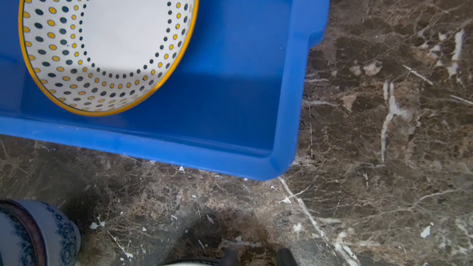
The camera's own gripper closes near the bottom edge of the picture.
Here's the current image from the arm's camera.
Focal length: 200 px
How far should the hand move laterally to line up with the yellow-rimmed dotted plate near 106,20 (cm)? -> Left 16.5 cm.
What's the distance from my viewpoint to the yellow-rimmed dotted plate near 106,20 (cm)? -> Approximately 22.5 cm.
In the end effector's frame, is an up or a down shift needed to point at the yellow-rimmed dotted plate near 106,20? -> Up.
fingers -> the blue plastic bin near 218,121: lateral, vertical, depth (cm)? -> Left 3.8 cm, up 1.3 cm, forward 13.9 cm.
